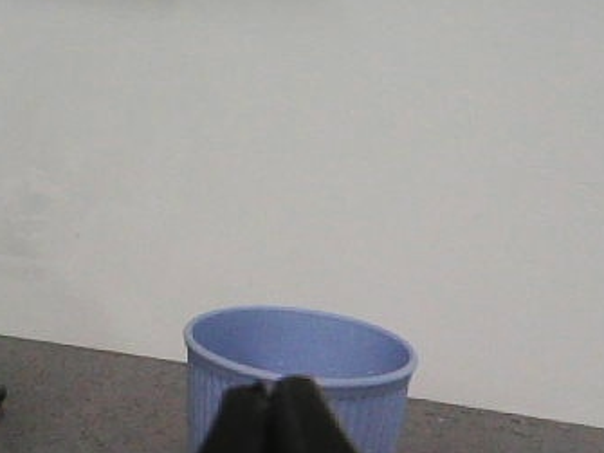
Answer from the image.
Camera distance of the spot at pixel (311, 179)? Approximately 22.3 in.
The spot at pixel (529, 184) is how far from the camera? Approximately 21.6 in.
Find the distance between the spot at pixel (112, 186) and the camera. Approximately 22.9 in.
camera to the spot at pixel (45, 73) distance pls Approximately 22.7 in.
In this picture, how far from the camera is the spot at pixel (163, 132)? Approximately 22.6 in.
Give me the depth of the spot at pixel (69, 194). Approximately 23.1 in.
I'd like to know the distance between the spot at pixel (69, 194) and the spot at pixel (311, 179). Approximately 6.4 in.
